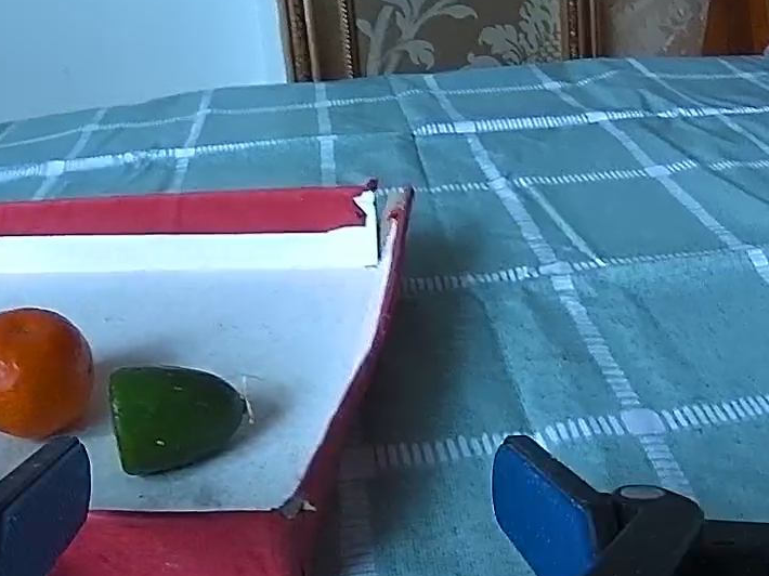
Measure the width of the cut green fruit at (178,416) from the image. Tell me briefly. Answer: Close to 4 centimetres.
Now find how far the green checked cloth at (694,274) is from the cut green fruit at (178,416). Tell me briefly. Answer: roughly 22 centimetres
Estimate depth: the cut green fruit at (178,416). Tell me briefly. Answer: Maybe 23 centimetres.
